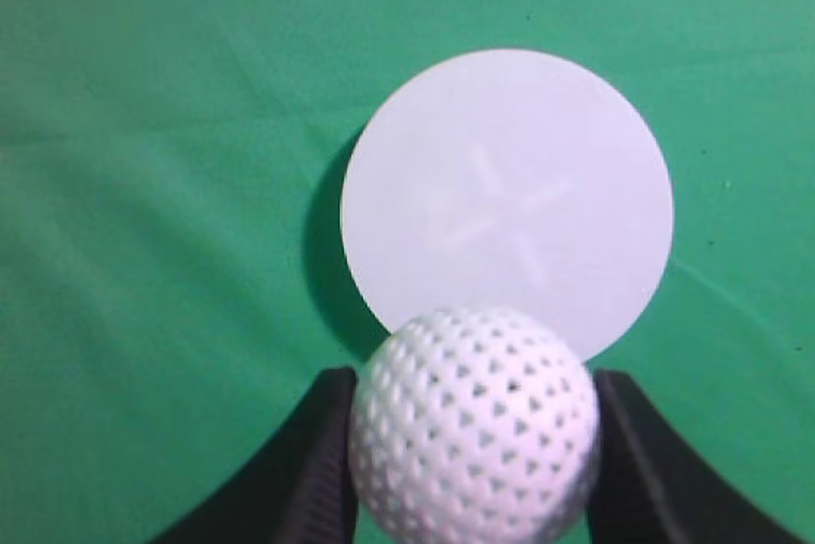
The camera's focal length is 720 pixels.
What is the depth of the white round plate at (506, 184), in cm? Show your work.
Actual size ≈ 11.9 cm
Edges: (346, 173), (672, 222)
Size in pixels = √((672 - 346)² + (222 - 173)²) = 330 px
Distance from the camera = focal length · actual size / size in pixels = 720 · 11.9 / 330 = 26.0 cm
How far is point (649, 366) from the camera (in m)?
0.26
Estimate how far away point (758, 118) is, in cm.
25.5
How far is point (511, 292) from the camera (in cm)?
25.9
